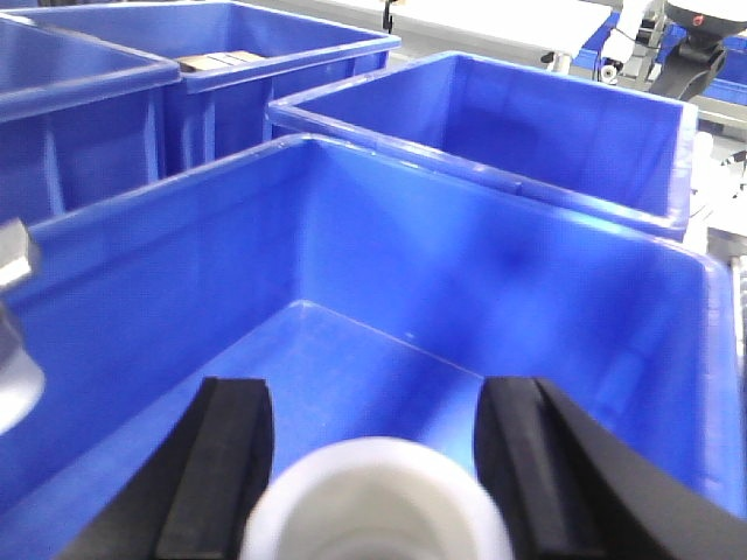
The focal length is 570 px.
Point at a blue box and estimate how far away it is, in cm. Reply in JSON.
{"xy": [600, 151], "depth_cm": 76.4}
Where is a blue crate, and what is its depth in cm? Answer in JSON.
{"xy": [216, 105], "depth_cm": 57.3}
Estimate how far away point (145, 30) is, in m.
0.821
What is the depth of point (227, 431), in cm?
9.2
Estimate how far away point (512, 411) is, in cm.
9.9
